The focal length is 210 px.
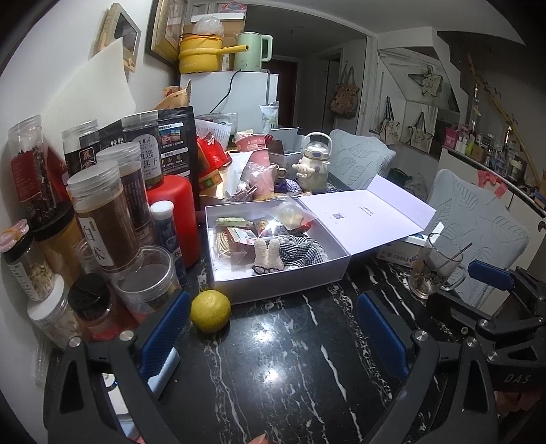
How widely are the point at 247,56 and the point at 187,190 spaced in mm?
964

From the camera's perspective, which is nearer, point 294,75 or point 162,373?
point 162,373

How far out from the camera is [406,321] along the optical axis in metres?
0.284

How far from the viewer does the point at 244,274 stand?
0.360 metres

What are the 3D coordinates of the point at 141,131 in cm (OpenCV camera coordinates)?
(-18.2, -13.8, 22.6)

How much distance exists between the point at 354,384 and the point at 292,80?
424.7cm

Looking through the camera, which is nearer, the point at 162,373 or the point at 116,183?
the point at 116,183

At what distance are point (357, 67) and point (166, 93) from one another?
2095mm

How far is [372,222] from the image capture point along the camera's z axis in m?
0.411

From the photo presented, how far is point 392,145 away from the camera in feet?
6.448

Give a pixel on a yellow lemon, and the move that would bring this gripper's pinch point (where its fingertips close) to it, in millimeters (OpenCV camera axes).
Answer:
(209, 311), offset (-78, 66, 111)

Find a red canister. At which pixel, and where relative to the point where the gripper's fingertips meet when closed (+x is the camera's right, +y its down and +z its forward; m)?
(185, 213), offset (-0.138, -0.063, 0.186)

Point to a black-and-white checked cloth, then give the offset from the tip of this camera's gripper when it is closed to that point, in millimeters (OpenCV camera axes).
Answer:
[302, 254], offset (52, 6, 225)

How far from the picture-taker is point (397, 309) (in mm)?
306

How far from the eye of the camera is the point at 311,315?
0.991 feet

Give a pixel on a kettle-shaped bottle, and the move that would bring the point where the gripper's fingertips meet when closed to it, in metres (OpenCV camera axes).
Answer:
[314,164], offset (0.131, -0.242, 0.490)

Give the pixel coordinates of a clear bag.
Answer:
(290, 215)

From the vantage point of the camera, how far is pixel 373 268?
0.397m

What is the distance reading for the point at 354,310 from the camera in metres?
0.310

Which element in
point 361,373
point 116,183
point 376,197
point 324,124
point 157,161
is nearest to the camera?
point 116,183

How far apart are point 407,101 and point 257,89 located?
1970 mm

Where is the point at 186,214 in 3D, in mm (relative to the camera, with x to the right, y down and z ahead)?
(-138, -26, 319)

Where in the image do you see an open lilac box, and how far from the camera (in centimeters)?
(293, 280), 31.7 centimeters
